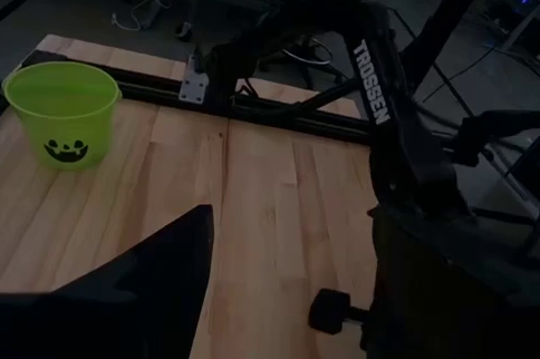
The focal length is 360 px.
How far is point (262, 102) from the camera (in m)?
0.822
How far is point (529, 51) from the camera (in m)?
4.582
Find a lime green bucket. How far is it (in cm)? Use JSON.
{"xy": [63, 95], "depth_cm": 57.9}
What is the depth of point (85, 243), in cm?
49.0
